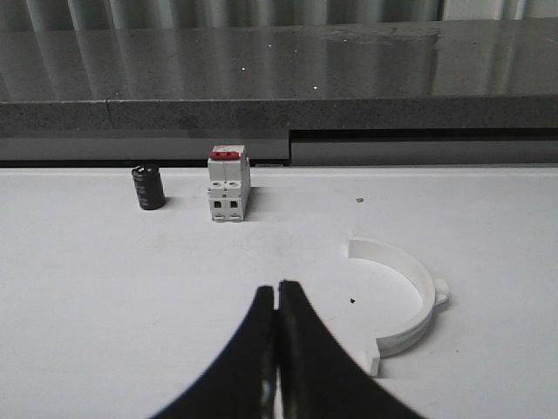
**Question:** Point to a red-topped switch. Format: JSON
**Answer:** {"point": [228, 185]}

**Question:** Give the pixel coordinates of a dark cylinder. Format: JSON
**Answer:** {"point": [149, 185]}

